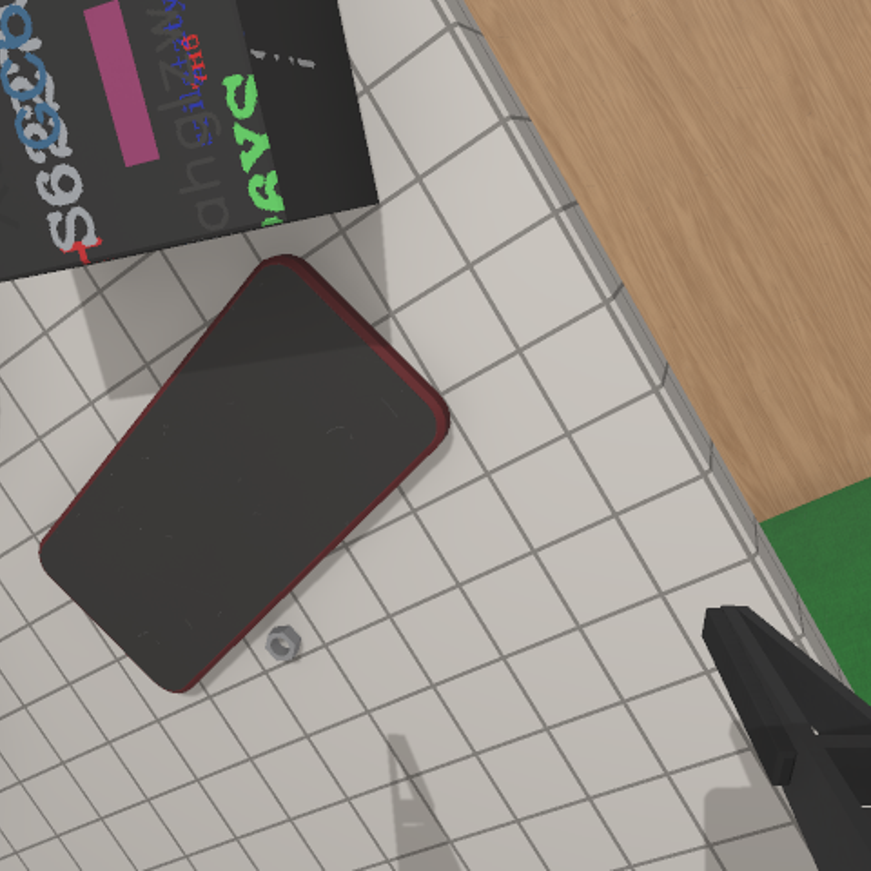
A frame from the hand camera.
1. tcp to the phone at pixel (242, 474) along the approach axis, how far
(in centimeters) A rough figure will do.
about 14 cm
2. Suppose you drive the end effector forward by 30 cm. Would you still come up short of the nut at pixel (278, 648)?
no
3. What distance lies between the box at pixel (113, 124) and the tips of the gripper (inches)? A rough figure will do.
about 5 in
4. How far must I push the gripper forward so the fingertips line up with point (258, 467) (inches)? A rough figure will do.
about 6 in
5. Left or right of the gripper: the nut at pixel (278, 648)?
left
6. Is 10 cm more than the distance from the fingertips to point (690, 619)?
no
